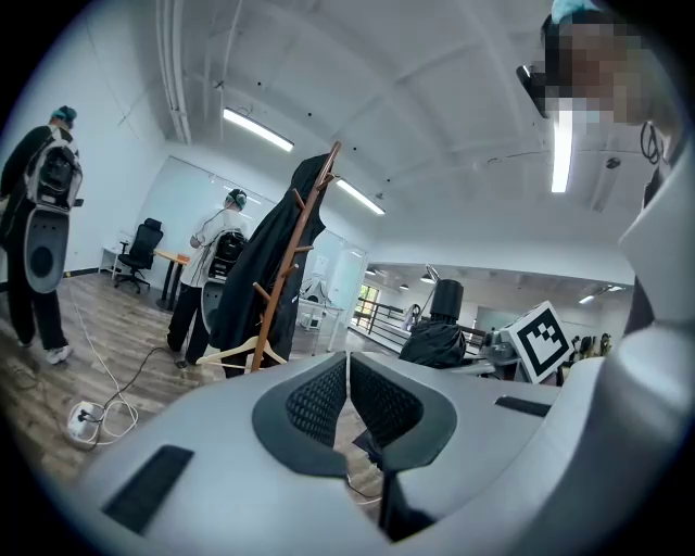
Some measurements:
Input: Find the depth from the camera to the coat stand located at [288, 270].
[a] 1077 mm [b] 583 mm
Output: [b] 583 mm
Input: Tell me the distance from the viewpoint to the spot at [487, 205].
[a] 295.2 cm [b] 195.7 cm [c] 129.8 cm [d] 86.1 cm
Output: [a] 295.2 cm
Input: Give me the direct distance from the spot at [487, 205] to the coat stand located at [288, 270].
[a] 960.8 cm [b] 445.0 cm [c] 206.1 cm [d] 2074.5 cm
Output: [b] 445.0 cm
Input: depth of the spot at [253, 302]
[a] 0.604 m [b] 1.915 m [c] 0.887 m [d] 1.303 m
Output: [a] 0.604 m
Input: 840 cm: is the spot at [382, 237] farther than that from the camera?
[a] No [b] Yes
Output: [a] No
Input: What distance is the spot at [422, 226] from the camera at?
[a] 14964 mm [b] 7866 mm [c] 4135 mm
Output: [c] 4135 mm
